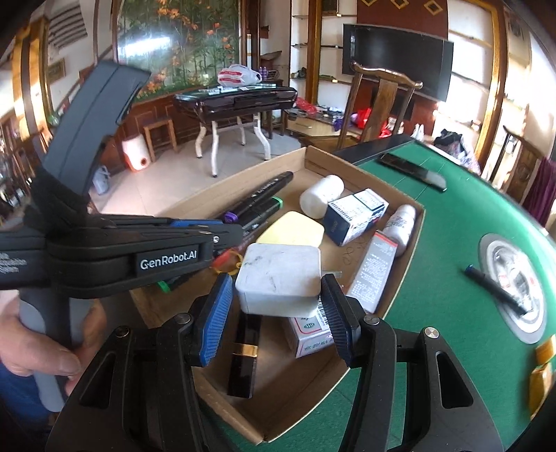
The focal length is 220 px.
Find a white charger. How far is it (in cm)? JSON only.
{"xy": [278, 278], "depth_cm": 11.7}
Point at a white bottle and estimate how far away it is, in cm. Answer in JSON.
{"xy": [398, 228], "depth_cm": 20.2}
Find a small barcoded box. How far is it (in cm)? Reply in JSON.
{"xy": [308, 336], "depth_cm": 12.2}
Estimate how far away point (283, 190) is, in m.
0.289
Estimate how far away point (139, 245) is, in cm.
6.5
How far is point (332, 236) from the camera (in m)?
0.225
